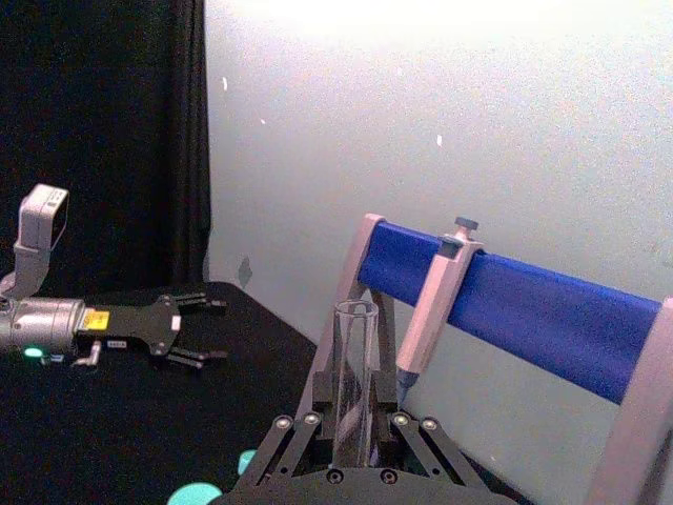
1. How far are point [604, 64] and point [245, 145] from each other? Answer in centimetres. Number only.
67.9
2. What's the distance to point [126, 486] from the camera position? Answer in centimetres. Number only.
39.6
3. Does point [206, 114] fall at a range of less than 200 cm from the camera? Answer yes or no.
yes
4. Check whether the distance from the camera to point [498, 478] exceeds 89 cm. Answer yes or no.
no
5. Let me know the depth of point [245, 145]. Answer in centimetres. Number only.
88.3
